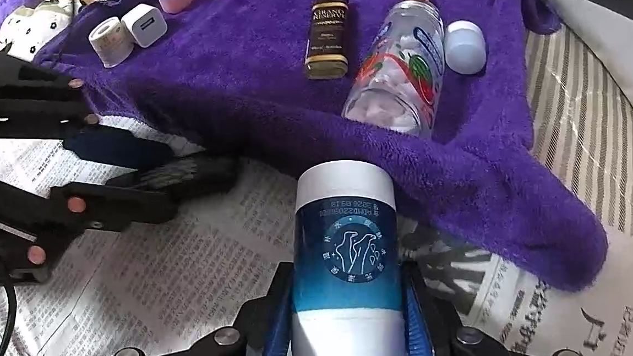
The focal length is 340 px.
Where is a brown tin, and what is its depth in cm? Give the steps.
Location: (328, 37)
Edge pixels: (307, 36), (347, 36)
Span in the image = 347 - 307 = 40 px
Real span ≈ 2.2 cm
Distance from the camera = focal length × real span / span in the image = 340 × 2.2 / 40 = 18.7 cm
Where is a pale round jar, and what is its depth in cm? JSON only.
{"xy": [464, 46], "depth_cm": 15.5}
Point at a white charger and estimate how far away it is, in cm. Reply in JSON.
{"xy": [145, 23], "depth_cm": 20.1}
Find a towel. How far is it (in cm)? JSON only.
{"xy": [258, 76], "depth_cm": 18.0}
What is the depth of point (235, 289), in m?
0.127
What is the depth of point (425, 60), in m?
0.136
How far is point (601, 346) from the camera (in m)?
0.097
